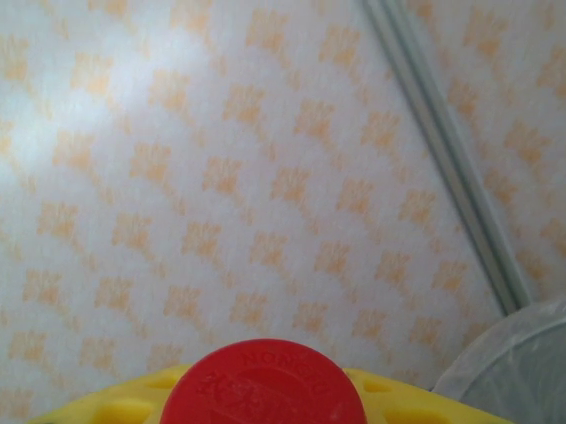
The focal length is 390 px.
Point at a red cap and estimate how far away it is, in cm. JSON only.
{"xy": [262, 410], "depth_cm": 6.1}
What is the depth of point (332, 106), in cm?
51.5
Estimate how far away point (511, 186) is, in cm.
47.1
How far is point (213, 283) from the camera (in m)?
0.554
